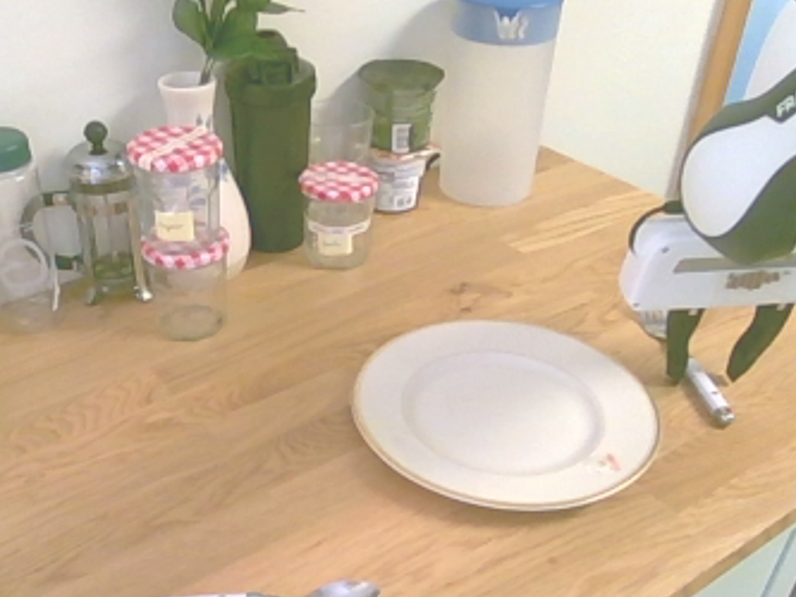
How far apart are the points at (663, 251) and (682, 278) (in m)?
0.035
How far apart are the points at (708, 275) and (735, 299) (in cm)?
3.8
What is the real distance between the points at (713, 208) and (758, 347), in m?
0.286
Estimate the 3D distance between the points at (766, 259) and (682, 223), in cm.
16.0
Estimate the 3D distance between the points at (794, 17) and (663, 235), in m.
0.171
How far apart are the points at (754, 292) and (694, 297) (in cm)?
4.8
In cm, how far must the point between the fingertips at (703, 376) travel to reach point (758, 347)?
5.4
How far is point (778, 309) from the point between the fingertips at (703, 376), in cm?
9.2
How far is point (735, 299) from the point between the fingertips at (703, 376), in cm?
10.5
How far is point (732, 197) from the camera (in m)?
0.558
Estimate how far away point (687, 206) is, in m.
0.599
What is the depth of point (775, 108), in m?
0.526
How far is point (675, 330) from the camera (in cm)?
79.2
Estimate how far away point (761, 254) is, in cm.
56.8
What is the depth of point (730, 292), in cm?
75.3
